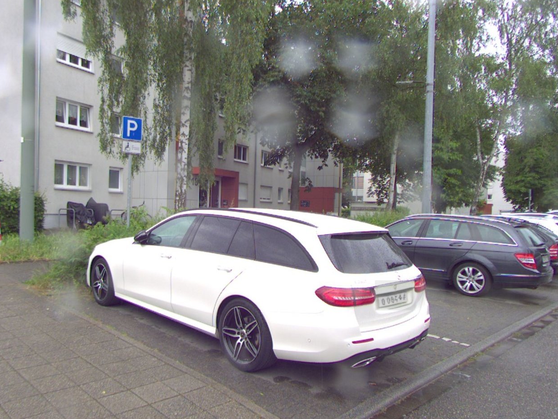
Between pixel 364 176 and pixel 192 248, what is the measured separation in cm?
6222

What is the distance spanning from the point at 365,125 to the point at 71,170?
15865mm

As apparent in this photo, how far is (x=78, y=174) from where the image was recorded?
63.5 ft

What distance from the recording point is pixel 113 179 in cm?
2298

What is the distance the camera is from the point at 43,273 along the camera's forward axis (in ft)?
22.7

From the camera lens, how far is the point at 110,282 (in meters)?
5.97

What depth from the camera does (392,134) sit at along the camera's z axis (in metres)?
20.9

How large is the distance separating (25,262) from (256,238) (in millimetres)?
6713

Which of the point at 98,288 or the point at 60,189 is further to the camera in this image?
the point at 60,189

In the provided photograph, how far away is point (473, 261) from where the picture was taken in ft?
29.4

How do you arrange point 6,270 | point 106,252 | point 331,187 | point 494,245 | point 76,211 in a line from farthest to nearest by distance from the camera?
point 331,187 → point 76,211 → point 494,245 → point 6,270 → point 106,252

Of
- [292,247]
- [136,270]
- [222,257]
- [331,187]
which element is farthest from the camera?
[331,187]

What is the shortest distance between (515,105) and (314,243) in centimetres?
3224

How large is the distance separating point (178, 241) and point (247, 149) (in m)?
28.3

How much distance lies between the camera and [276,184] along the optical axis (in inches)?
1454

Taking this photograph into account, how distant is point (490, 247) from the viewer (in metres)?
8.89

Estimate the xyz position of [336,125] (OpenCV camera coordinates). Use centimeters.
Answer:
(307, -442, 2529)

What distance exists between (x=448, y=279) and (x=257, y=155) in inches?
1019

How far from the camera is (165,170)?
2132 cm

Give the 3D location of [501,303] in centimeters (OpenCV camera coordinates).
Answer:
(372, 154, 818)

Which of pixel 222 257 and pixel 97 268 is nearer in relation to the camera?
pixel 222 257

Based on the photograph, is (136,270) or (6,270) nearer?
(136,270)

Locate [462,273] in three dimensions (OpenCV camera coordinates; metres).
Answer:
(3.43, 1.17, 9.06)
